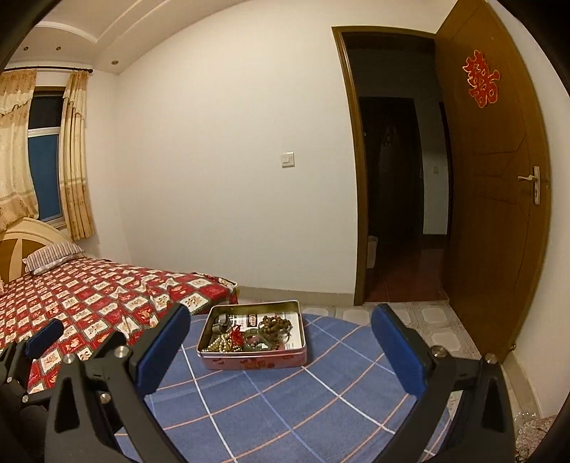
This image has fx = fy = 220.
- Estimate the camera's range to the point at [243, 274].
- 1.719 meters
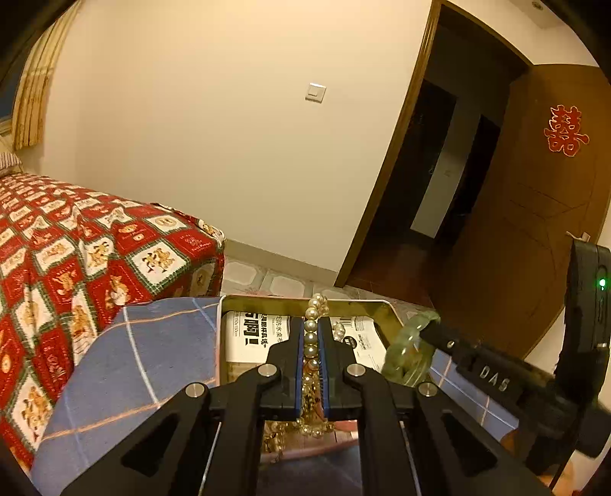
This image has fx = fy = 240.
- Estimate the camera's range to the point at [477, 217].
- 1.295 meters
